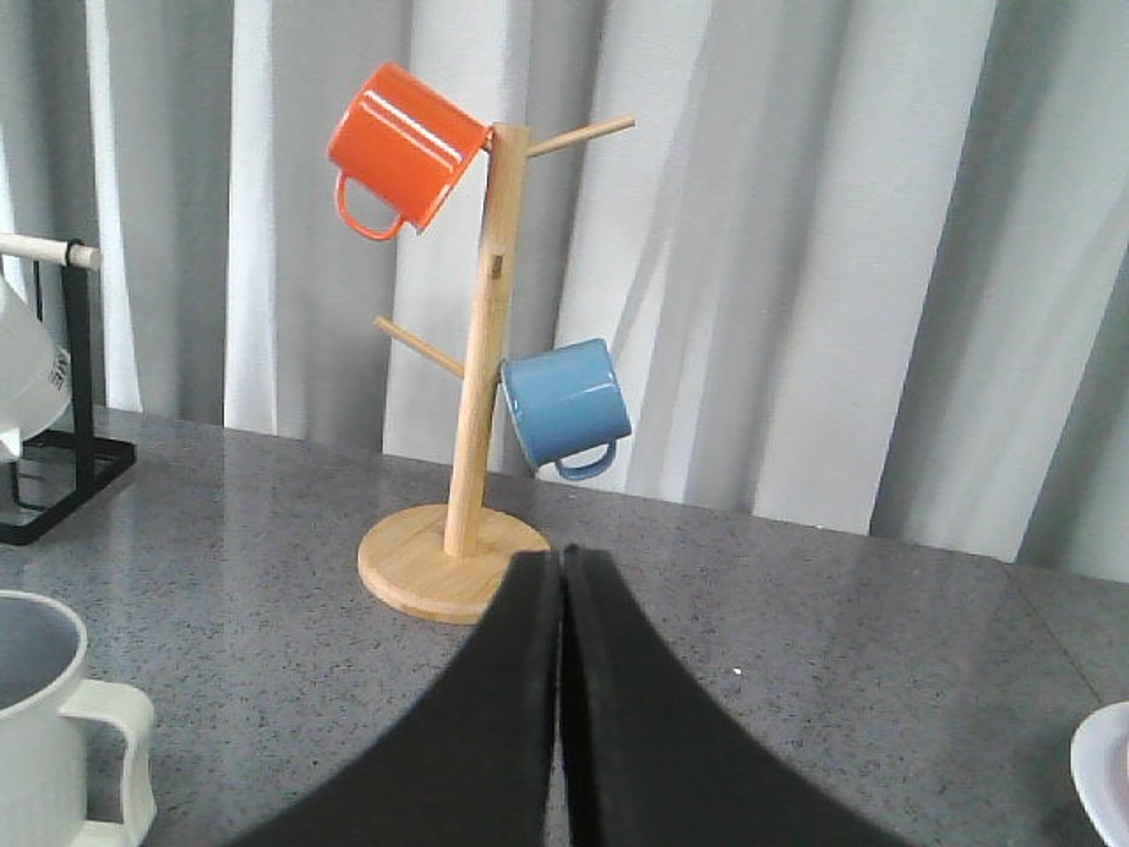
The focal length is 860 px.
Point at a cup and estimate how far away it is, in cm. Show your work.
Position in the image: (561, 392)
Edges: (516, 428), (621, 397)
Apparent size = √((621 - 516)² + (428 - 397)²) = 109 px
Actual size ≈ 6.7 cm
Distance = focal length × actual size / apparent size = 860 × 6.7 / 109 = 52.9 cm
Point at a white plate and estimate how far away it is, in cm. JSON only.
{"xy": [1099, 749], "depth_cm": 45.1}
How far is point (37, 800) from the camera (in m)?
0.31
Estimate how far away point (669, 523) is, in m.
0.68
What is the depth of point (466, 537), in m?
0.57
